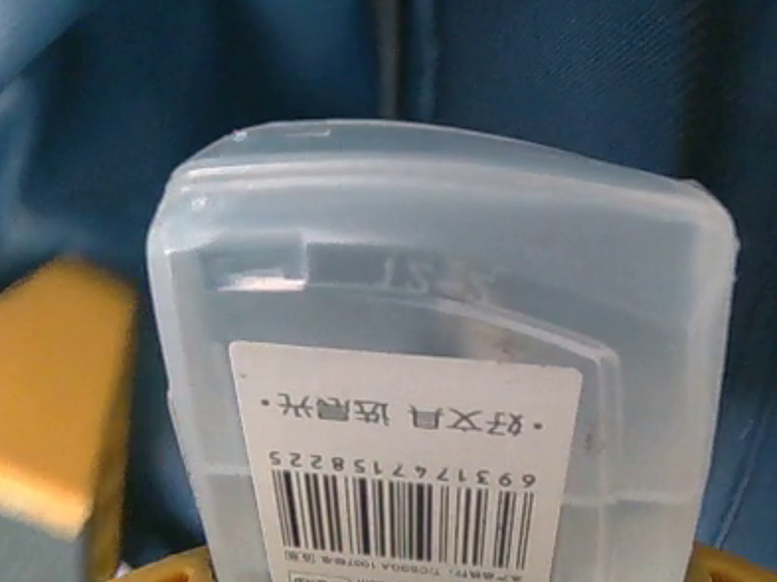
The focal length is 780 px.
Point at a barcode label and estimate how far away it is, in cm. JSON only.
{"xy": [376, 517], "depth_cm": 6.7}
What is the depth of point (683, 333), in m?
0.060
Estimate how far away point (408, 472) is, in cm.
6.4
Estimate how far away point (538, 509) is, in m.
0.066
